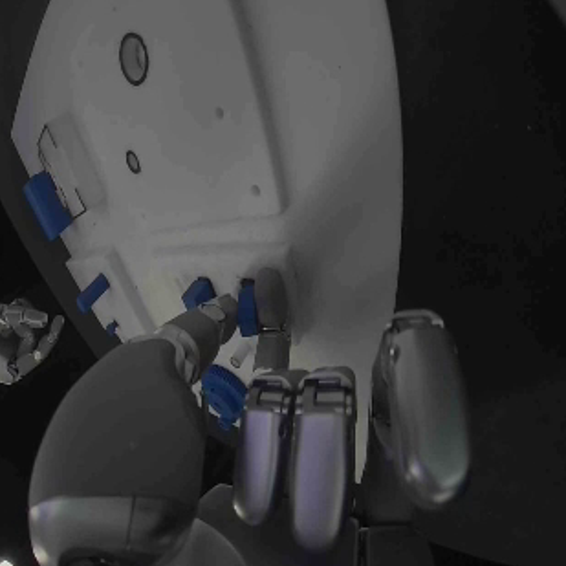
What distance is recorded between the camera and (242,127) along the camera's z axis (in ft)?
0.316

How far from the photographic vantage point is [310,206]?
0.367 ft

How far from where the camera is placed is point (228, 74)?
8.7 centimetres

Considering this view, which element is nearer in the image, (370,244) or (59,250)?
(370,244)

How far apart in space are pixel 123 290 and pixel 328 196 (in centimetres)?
20.6

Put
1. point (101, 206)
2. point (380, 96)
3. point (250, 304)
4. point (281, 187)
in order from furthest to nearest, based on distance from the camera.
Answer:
point (101, 206) > point (250, 304) > point (281, 187) > point (380, 96)

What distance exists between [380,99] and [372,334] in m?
0.089

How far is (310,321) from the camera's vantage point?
0.145 metres

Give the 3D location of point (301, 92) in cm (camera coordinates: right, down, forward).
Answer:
(0.9, -5.9, 8.9)

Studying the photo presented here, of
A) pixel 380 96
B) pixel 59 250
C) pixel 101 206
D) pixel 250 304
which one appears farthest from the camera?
pixel 59 250

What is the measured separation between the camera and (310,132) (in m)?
0.096

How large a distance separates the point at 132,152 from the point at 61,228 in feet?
0.534

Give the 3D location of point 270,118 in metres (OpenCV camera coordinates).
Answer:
(-0.003, -0.055, 0.097)

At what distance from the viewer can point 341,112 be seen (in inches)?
3.46

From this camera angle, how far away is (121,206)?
16.6cm

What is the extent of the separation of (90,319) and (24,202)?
9.06 inches

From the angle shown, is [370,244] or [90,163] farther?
[90,163]

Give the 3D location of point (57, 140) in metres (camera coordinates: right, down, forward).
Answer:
(-0.158, -0.098, 0.128)

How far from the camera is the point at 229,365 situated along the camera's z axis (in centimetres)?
21.3

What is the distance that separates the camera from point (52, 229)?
188mm

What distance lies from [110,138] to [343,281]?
0.153m

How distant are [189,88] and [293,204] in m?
0.062

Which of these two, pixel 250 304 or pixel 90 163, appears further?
pixel 90 163
